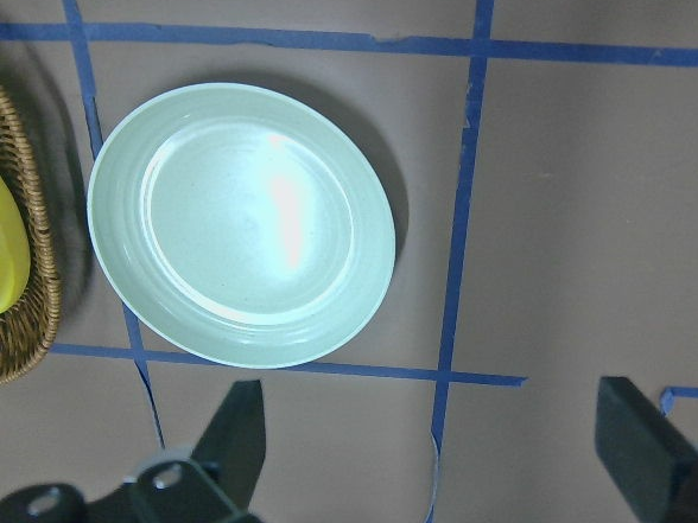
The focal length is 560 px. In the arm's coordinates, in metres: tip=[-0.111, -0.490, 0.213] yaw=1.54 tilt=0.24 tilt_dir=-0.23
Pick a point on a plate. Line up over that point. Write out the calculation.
Plate: at (241, 221)
Where the gripper would land: (430, 174)
Gap right in the image ≈ -0.123 m
Gap up in the image ≈ -0.030 m
Image right, in the arm's axes = (cos(yaw), sin(yaw)) = (cos(1.54), sin(1.54)) = (0.031, 1.000)
Image up, in the arm's axes = (-sin(yaw), cos(yaw)) = (-1.000, 0.031)
Move = gap right × image right + gap up × image up = -0.123 × (0.031, 1.000) + (-0.030) × (-1.000, 0.031) = (0.026, -0.124) m
Target = tip + move = (-0.111, -0.490) + (0.026, -0.124) = (-0.085, -0.614) m
Length of the move = √(0.026² + (-0.124)²) = 0.127 m
Lined up to begin with (within 0.02 m)? 0.127 ≥ 0.02, so no
